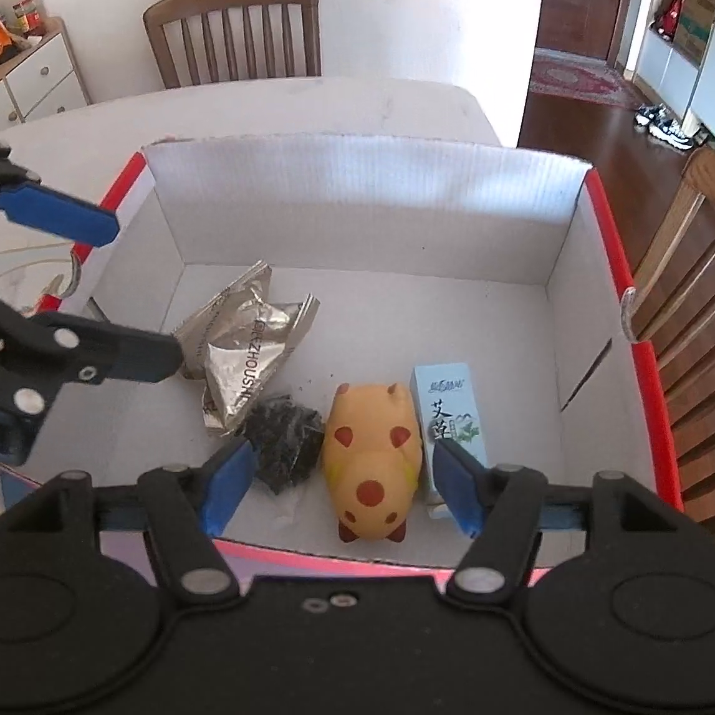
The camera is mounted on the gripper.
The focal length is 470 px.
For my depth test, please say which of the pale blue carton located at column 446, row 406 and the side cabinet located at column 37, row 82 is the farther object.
side cabinet
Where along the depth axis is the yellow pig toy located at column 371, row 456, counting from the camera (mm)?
204
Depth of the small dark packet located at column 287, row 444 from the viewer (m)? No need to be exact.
0.23
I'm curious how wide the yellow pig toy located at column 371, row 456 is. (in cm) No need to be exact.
5
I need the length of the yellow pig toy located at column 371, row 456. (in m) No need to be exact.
0.07
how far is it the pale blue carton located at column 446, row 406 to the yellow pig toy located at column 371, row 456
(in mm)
53
